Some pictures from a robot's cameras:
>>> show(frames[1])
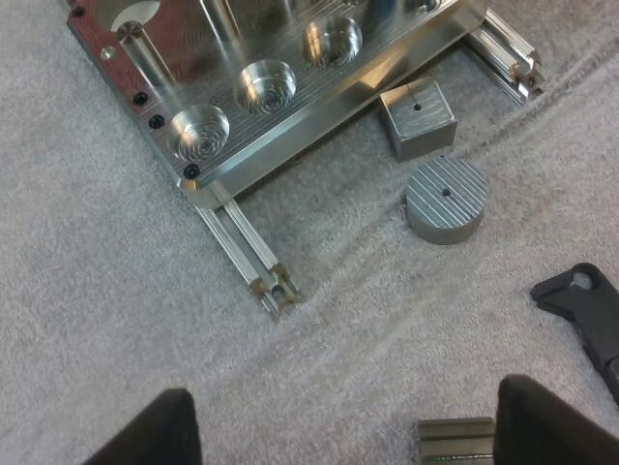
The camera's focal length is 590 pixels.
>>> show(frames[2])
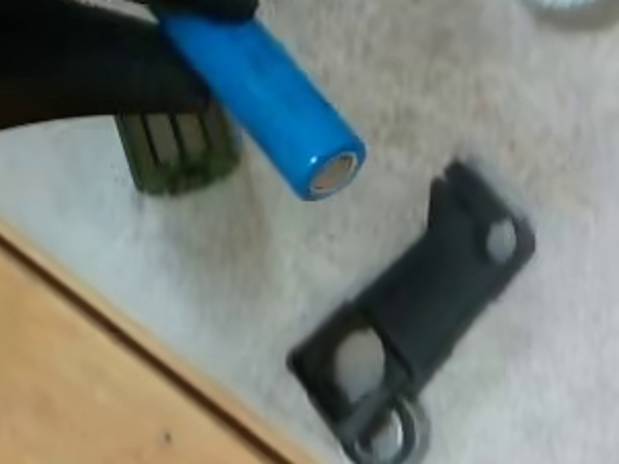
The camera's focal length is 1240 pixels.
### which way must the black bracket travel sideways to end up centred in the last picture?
Left

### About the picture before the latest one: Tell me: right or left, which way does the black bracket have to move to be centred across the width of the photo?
Left

